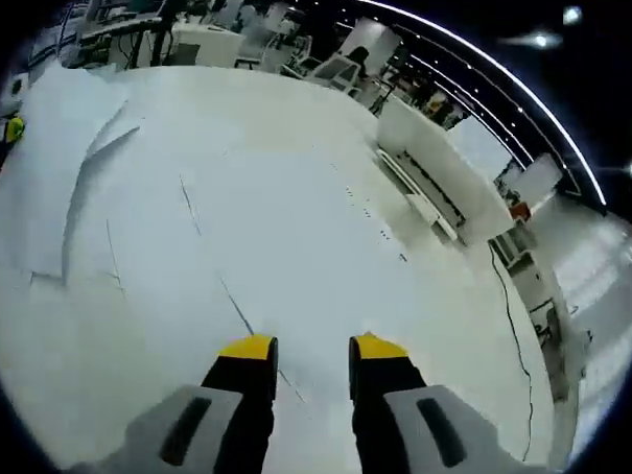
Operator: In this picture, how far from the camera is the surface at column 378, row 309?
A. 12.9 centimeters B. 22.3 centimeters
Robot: B
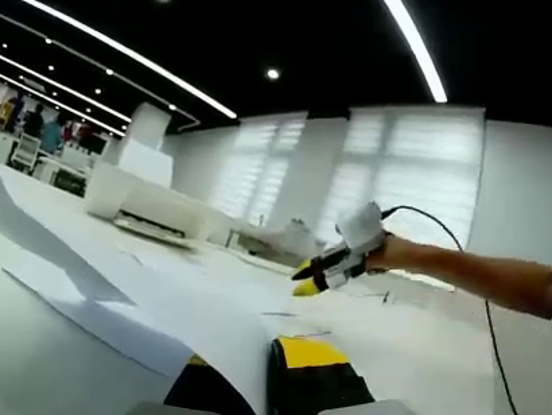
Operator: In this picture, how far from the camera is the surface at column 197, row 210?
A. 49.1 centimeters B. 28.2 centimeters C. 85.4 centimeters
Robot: C
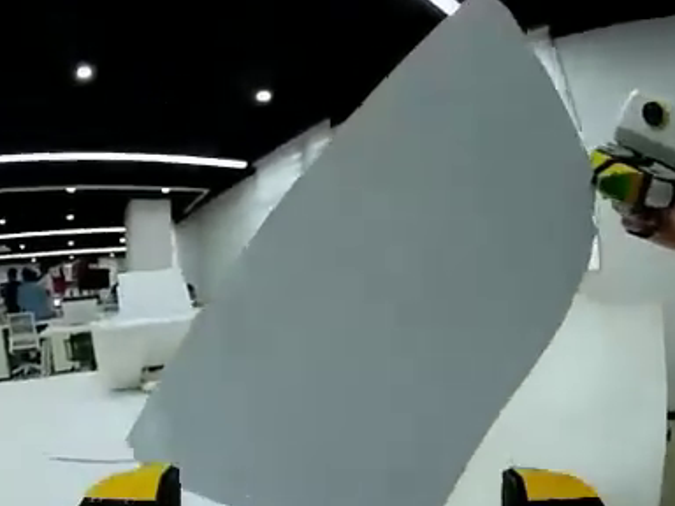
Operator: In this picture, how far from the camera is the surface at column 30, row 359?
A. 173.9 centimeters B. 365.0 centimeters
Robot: B
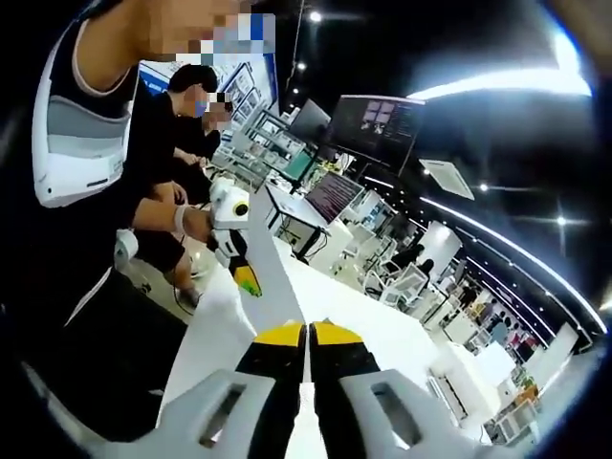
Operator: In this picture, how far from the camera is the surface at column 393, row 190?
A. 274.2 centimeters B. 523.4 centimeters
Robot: B
